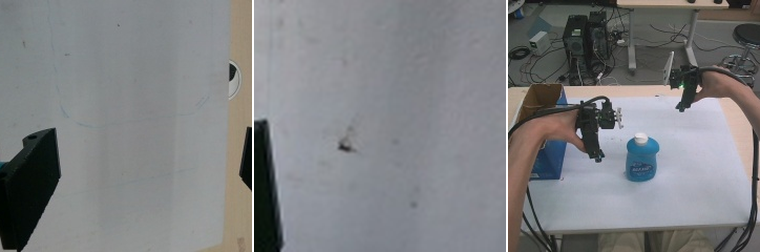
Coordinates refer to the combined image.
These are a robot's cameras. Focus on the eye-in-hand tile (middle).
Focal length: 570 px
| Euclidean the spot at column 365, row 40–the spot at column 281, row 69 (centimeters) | 4.4 |
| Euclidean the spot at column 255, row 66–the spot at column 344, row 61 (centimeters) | 4.5 |
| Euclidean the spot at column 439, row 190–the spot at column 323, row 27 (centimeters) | 9.2 |
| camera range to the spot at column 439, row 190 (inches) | 10.6 |
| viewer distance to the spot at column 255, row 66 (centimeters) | 28.4 |
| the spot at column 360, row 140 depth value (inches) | 10.8 |
